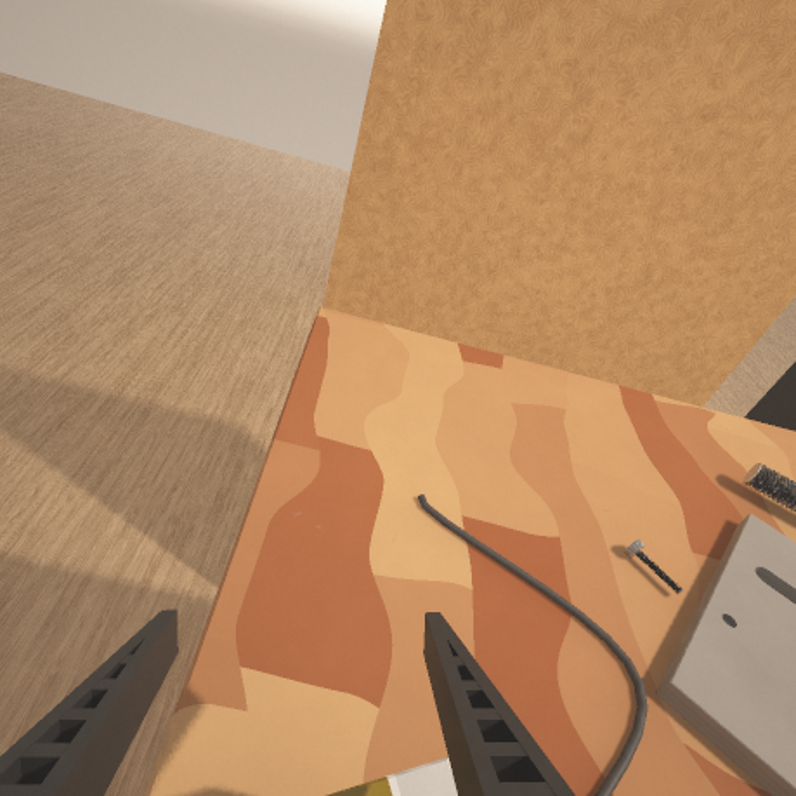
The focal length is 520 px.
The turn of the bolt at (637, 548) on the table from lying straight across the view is 54°.
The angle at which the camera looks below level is 35°.
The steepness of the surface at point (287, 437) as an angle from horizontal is 1°.
